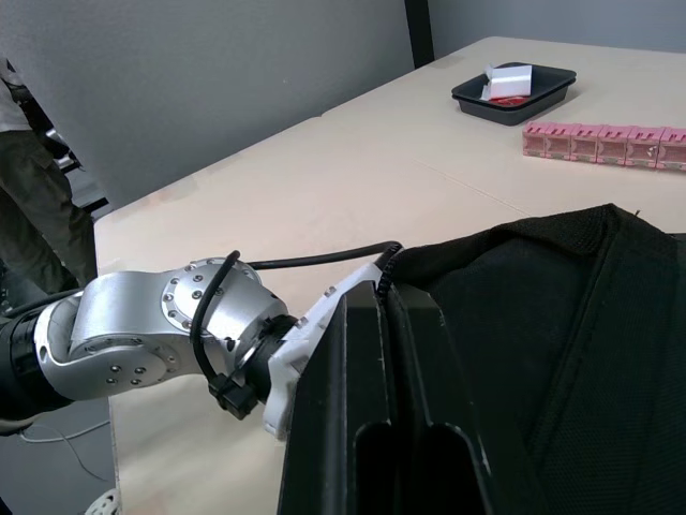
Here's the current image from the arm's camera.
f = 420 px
**Give me the depth of the spot at 587,118. Answer in cm. A rough figure will do. Spell it out.**
Forty-seven centimetres.

**Please compare the spot at 377,21 and the spot at 88,327 and say which is nearer to the camera.**
The spot at 88,327.

**How distant is the spot at 174,336 from the spot at 62,369 in cm? A rough figure will do. Spell it out.**
Six centimetres.

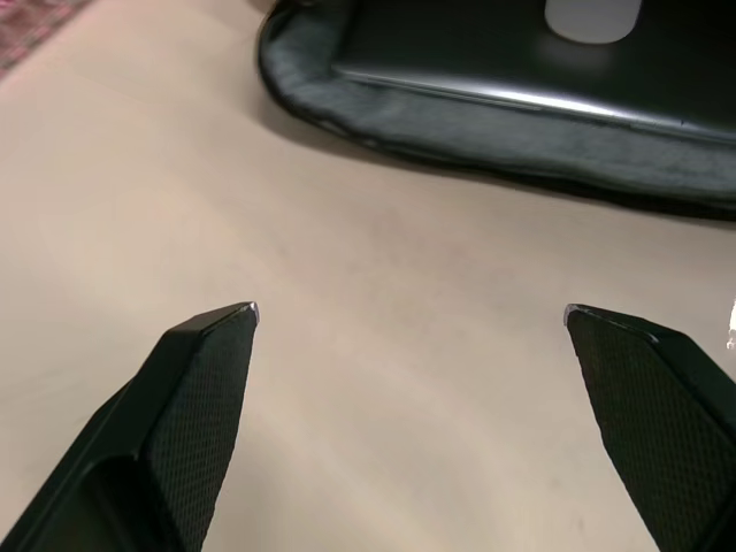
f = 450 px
**Give me the depth of the spot at 549,174. Answer in cm. A rough figure will do. Spell it out.**
Twenty-five centimetres.

**How distant is the spot at 621,465 from the spot at 549,174 in cm? A rough figure will do. Spell it out.**
Twenty centimetres.

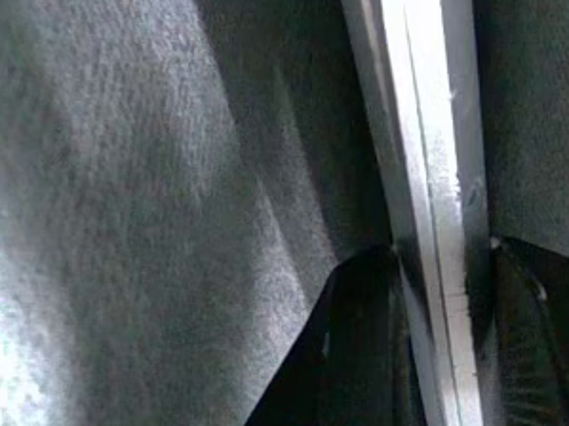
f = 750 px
**Give me the depth of the laptop at pixel 408,27. Answer in cm. A rough figure will do. Spell it out.**
Seven centimetres.

**How distant is the spot at 92,301 from the laptop at pixel 408,27 in cm? A rough figure will do. Spell it out.**
Four centimetres.

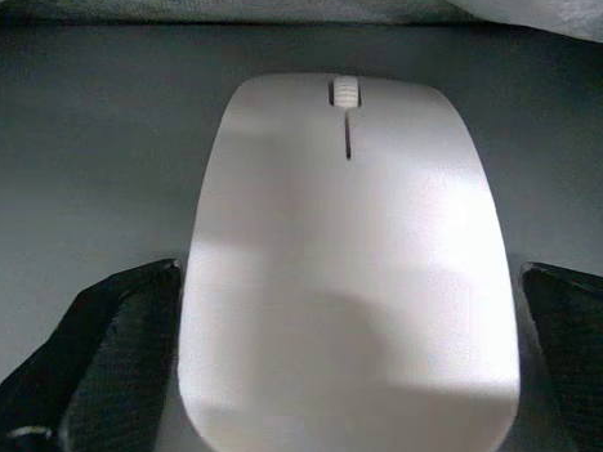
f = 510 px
**Give me the depth of the mouse at pixel 348,282. Answer in cm. A rough figure will do. Spell it out.**
Nine centimetres.

**How distant is the spot at 428,180 from the mouse at pixel 348,282 in cm? A rough figure will do. Spell it out.**
Three centimetres.

